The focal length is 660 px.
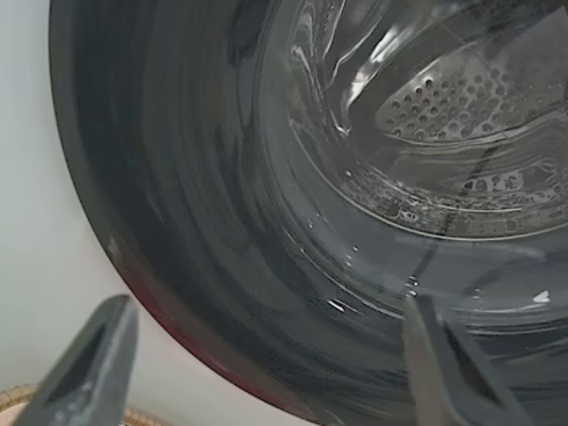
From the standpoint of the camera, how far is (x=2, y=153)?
0.411 meters

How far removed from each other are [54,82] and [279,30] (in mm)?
125

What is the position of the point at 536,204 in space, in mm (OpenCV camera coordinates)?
(172, -5, 459)

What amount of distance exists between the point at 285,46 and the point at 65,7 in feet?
0.380

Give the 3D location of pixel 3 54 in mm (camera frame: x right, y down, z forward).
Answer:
(-157, -88, 378)

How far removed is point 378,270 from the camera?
451 millimetres

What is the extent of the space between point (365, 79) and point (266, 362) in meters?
0.198

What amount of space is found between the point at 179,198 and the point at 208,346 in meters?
0.112

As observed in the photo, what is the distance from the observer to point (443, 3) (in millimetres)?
384

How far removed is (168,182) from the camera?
39.1cm

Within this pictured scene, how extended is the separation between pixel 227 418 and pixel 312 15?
0.326 metres

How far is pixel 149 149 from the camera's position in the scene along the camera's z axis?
1.247 feet

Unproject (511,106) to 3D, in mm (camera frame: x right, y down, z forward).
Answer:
(141, -64, 422)

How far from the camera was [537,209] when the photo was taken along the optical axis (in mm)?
460

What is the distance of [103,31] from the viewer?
1.132 ft

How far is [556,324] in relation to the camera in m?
0.461

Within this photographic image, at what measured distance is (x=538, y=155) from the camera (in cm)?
44.2

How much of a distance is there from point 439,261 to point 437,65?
135 mm
